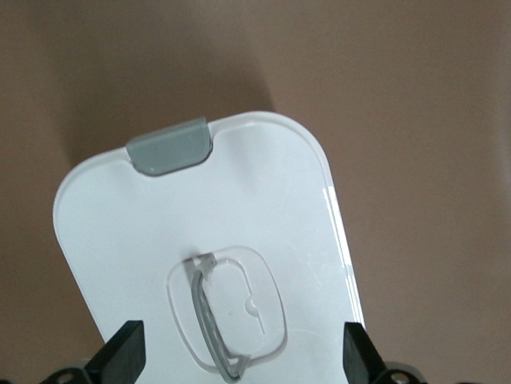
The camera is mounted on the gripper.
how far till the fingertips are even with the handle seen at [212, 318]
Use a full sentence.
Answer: The along-axis distance from the fingertips to the handle seen at [212, 318] works out to 13.1 centimeters.
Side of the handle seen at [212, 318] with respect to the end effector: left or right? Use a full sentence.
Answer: Relative to my fingers, the handle seen at [212, 318] is on my left.
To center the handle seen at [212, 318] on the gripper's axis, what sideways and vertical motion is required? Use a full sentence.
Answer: The sideways and vertical offset from the gripper's axis to the handle seen at [212, 318] is 3.7 centimeters to the left and 4.3 centimeters down.
